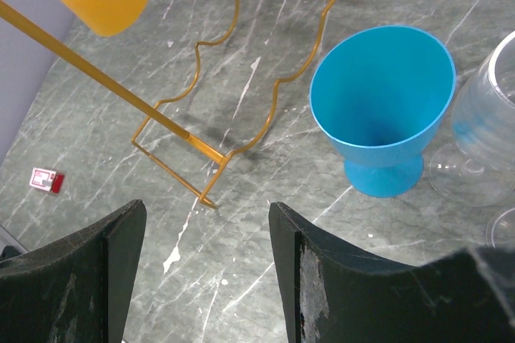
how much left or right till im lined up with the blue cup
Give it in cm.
Right by 13.4 cm
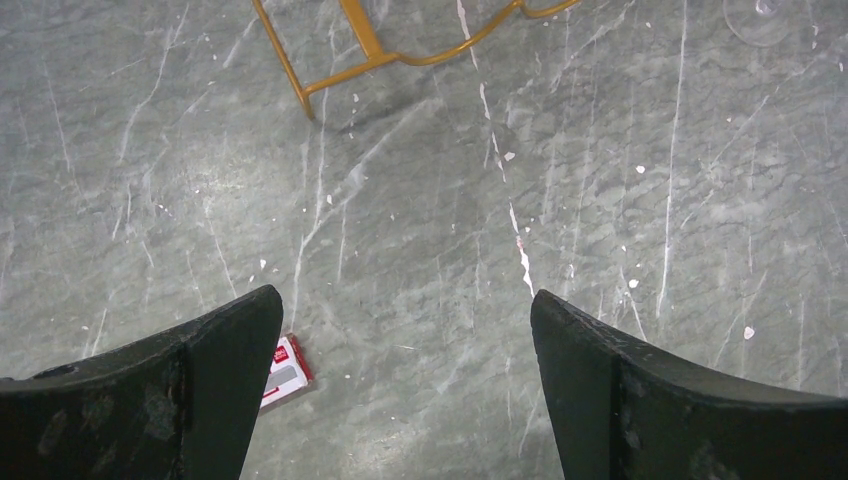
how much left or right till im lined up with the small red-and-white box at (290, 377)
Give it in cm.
Left by 8.3 cm
